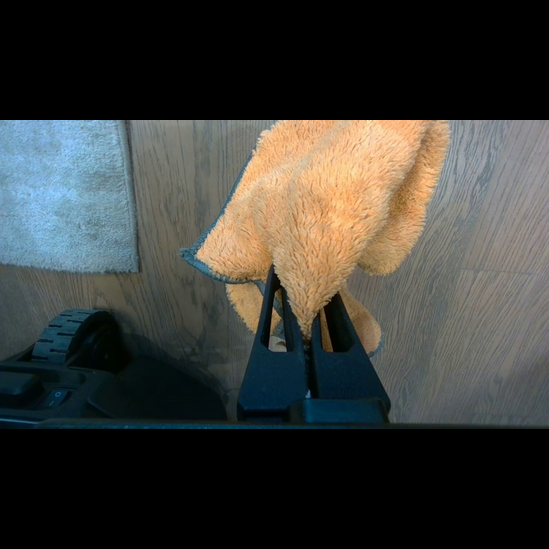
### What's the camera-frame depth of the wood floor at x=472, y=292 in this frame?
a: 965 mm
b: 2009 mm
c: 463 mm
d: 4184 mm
c

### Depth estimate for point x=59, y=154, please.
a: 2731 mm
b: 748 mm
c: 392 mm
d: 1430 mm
c

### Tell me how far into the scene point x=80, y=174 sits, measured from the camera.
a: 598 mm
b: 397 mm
b

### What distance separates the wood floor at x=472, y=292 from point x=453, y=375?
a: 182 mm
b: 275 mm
a

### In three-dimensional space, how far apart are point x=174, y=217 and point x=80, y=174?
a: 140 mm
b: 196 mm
a

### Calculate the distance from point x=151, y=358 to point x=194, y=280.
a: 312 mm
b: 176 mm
b

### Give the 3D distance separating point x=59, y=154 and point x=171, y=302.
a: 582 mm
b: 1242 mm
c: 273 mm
c

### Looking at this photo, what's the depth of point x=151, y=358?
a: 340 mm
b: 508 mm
b

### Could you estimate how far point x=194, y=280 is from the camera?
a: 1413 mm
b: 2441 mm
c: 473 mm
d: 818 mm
c

